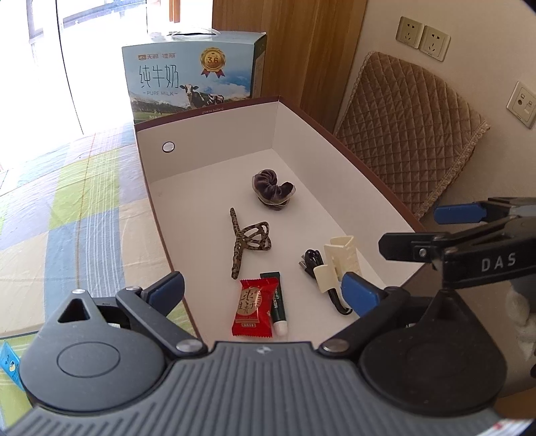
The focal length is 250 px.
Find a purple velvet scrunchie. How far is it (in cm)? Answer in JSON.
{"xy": [273, 189], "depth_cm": 36.4}
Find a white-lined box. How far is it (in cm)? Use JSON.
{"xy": [214, 157], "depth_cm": 42.8}
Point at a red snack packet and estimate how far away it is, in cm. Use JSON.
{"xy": [252, 307], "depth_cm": 25.5}
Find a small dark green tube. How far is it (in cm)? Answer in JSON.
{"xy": [277, 302], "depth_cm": 28.4}
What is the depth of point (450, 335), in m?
0.053
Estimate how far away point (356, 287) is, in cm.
11.0
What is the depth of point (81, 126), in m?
1.278
